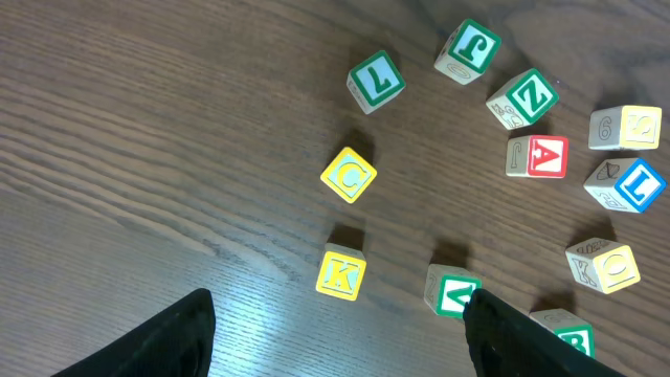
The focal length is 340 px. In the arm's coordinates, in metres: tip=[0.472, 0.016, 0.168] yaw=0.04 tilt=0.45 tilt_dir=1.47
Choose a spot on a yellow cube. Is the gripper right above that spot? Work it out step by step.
Yellow cube: at (348, 176)
Where the gripper would land: (322, 229)
Gap right in the picture ≈ 0.018 m
Gap up in the picture ≈ 0.041 m
Picture right, in the arm's axes = (cos(yaw), sin(yaw)) = (cos(0.04), sin(0.04)) = (0.999, 0.040)
Picture up, in the arm's axes = (-sin(yaw), cos(yaw)) = (-0.040, 0.999)
Move = gap right * picture right + gap up * picture up = 0.018 * (0.999, 0.040) + 0.041 * (-0.040, 0.999) = (0.016, 0.042) m
Goal = tip + move = (0.472, 0.016) + (0.016, 0.042) = (0.488, 0.058) m
Distance to move = sqrt(0.016^2 + 0.042^2) = 0.045 m
Lined up (within 0.02 m)? 0.045 >= 0.02, so no
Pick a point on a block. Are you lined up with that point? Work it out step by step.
Block: at (466, 56)
Where the gripper would land: (322, 229)
Gap right in the picture ≈ 0.100 m
Gap up in the picture ≈ 0.127 m
Picture right, in the arm's axes = (cos(yaw), sin(yaw)) = (cos(0.04), sin(0.04)) = (0.999, 0.040)
Picture up, in the arm's axes = (-sin(yaw), cos(yaw)) = (-0.040, 0.999)
Move = gap right * picture right + gap up * picture up = 0.100 * (0.999, 0.040) + 0.127 * (-0.040, 0.999) = (0.095, 0.131) m
Goal = tip + move = (0.472, 0.016) + (0.095, 0.131) = (0.567, 0.147) m
Distance to move = sqrt(0.095^2 + 0.131^2) = 0.162 m
Lined up (within 0.02 m)? 0.162 >= 0.02, so no
